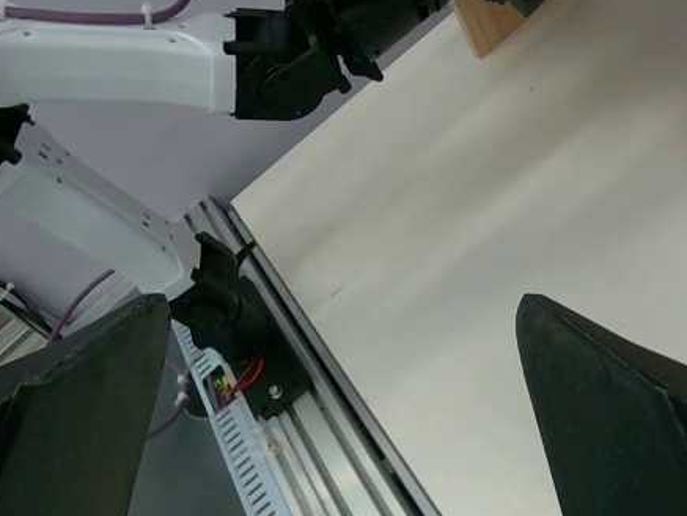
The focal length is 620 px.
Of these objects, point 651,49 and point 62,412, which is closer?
point 62,412

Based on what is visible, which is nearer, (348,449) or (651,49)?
(348,449)

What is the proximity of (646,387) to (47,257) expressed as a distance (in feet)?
2.999

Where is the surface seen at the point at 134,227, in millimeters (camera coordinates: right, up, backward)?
(-181, 27, -533)

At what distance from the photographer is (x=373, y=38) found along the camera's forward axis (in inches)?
16.26

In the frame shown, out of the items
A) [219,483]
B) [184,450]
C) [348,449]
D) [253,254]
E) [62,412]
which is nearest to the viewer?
[62,412]

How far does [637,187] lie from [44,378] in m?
0.583

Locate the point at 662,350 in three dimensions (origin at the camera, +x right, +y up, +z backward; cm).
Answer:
(25.0, -7.2, -48.2)

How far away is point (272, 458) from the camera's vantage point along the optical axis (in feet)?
1.990

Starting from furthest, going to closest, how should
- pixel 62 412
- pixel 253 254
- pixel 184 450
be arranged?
1. pixel 253 254
2. pixel 184 450
3. pixel 62 412

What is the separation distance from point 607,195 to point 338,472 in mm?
361

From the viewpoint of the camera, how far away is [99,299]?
914 mm

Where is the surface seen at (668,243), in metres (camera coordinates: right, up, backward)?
(0.281, 0.013, -0.527)

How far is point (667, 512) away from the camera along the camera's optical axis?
8.2cm

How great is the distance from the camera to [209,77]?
16.57 inches

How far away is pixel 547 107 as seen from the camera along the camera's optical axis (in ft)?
2.258

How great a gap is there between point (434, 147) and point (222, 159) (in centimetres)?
33.9

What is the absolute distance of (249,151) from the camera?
926mm

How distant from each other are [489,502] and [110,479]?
1.405 feet

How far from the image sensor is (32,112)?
29.83 inches

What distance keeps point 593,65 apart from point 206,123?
0.516 metres

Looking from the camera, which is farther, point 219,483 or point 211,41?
point 219,483

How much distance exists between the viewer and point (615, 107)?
0.639m
